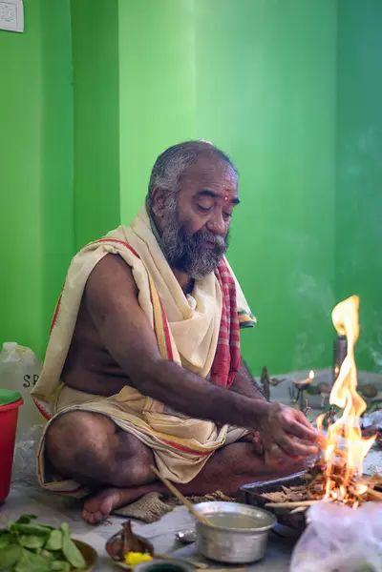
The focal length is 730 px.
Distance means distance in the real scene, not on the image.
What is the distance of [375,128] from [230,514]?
14.0 feet

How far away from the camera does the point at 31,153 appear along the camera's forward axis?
457cm

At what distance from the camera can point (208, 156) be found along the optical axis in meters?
3.59

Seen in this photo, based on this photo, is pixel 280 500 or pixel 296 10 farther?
pixel 296 10

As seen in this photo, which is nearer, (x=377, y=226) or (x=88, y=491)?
(x=88, y=491)

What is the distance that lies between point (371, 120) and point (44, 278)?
3136 mm

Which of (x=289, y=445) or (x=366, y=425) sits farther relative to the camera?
(x=366, y=425)

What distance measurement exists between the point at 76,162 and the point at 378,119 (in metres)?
2.72

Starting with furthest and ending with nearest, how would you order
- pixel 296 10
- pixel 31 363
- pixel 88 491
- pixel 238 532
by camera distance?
pixel 296 10
pixel 31 363
pixel 88 491
pixel 238 532

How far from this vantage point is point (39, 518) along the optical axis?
3107mm

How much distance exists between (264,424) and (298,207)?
3685mm

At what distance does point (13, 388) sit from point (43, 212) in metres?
1.17

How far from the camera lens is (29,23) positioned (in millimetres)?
4504

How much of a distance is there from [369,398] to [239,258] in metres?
1.47

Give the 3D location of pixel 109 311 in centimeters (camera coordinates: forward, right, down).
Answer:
(309, -35, 11)

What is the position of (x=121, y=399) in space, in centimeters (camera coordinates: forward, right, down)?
(332, -32, 52)

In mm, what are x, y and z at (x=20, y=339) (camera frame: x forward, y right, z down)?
(4590, -1074, 340)

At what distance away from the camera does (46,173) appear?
4.64 metres

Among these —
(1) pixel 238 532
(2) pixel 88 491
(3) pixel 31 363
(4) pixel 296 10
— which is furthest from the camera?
(4) pixel 296 10

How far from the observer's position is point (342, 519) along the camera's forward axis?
7.84ft

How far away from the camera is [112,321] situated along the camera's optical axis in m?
3.06

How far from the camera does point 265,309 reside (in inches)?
229

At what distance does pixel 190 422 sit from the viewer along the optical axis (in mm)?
3307
